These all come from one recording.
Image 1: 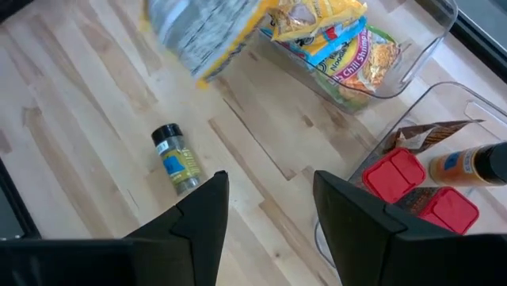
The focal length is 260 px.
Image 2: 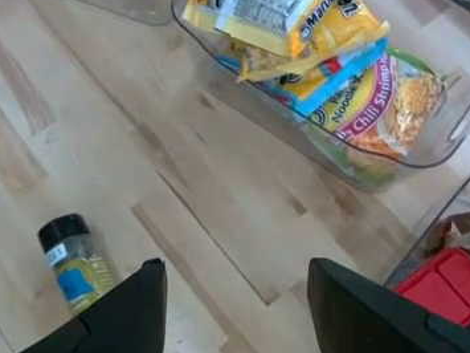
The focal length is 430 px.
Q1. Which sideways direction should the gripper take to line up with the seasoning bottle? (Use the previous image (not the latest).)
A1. right

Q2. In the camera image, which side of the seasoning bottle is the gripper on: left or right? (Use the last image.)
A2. right

